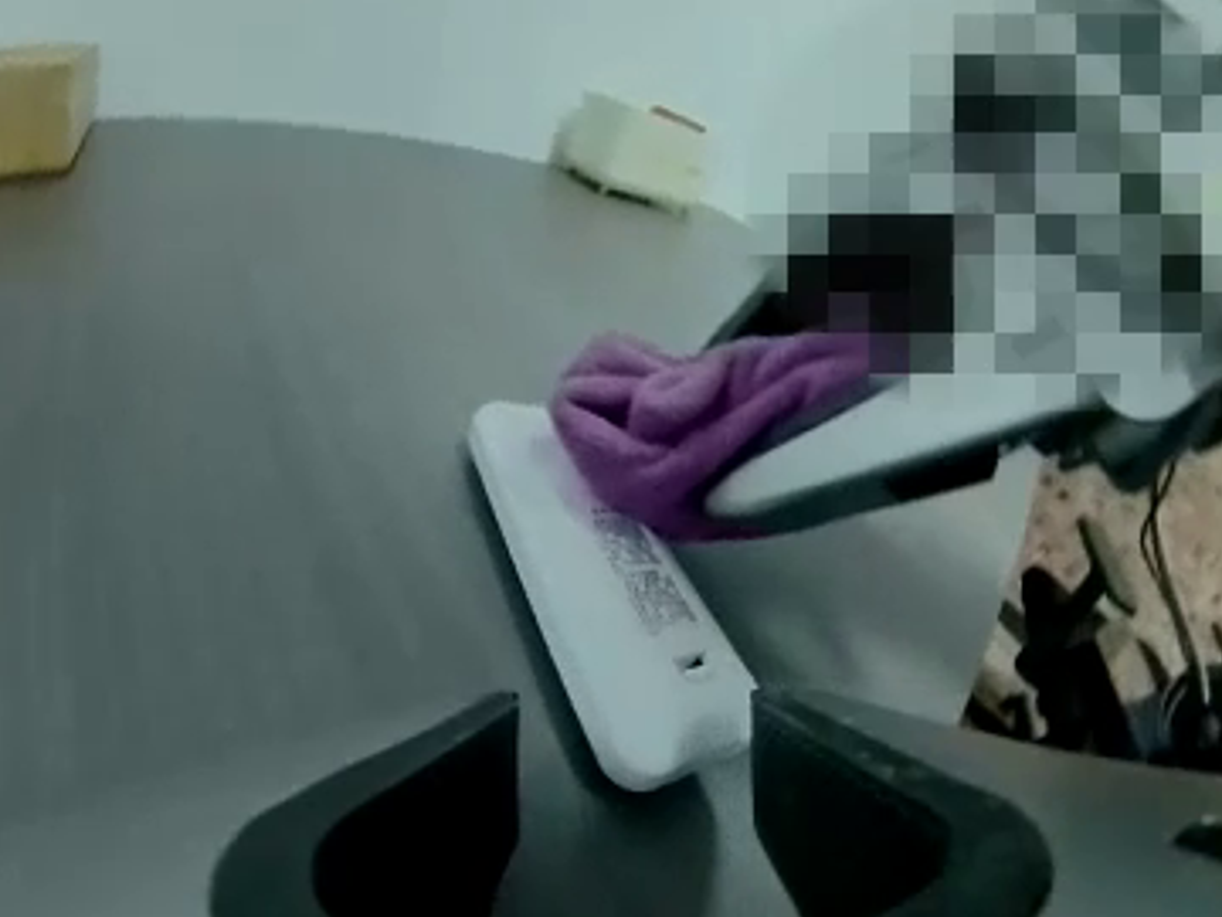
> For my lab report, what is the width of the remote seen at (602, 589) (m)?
About 0.04 metres, judging by the image.
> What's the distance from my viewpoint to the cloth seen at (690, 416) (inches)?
Its depth is about 5 inches.
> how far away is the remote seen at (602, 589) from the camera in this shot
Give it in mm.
It's about 128 millimetres away.
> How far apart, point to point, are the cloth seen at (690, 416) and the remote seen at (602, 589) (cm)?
They're about 5 centimetres apart.
